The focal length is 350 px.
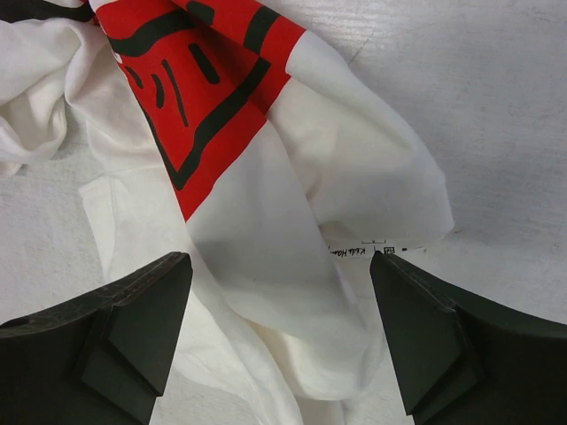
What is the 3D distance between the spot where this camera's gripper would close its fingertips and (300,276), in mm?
16

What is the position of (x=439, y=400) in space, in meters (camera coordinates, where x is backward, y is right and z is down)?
(-0.087, 0.040, 0.048)

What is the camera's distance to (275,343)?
0.18 m

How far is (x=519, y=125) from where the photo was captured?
5.89 inches

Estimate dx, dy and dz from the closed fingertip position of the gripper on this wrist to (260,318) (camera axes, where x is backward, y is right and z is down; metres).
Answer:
(-0.007, -0.006, 0.029)

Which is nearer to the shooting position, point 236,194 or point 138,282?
point 138,282

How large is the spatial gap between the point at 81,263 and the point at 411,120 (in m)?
0.25

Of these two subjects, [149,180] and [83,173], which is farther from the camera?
[83,173]

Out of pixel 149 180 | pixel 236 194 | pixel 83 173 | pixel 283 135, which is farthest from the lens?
pixel 83 173

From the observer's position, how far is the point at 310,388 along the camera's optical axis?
0.19 metres

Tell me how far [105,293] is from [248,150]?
6.9cm

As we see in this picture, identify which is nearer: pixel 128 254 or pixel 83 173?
pixel 128 254

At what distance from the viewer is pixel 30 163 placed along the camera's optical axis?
213 mm

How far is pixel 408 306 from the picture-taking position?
0.11 meters

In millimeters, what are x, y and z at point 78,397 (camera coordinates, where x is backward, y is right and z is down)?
(-70, -41, 38)

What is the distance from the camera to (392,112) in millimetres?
115

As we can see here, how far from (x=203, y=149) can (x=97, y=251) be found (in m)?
0.17

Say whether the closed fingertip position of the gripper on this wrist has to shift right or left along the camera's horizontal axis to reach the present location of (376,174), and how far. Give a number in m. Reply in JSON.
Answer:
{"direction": "right", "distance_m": 0.037}

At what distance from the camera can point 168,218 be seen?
0.545ft

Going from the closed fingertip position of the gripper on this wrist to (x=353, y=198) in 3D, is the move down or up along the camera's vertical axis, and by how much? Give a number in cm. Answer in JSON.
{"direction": "up", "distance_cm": 2.3}

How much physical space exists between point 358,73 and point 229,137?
0.07 m

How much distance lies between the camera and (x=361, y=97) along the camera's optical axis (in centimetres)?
11.4

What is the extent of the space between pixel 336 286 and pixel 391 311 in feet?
0.08

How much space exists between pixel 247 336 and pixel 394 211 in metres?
0.10

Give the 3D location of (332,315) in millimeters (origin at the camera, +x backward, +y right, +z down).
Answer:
(-150, 22, 45)

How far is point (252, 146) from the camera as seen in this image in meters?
0.13

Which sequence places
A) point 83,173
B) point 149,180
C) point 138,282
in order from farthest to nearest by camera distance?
point 83,173 → point 149,180 → point 138,282
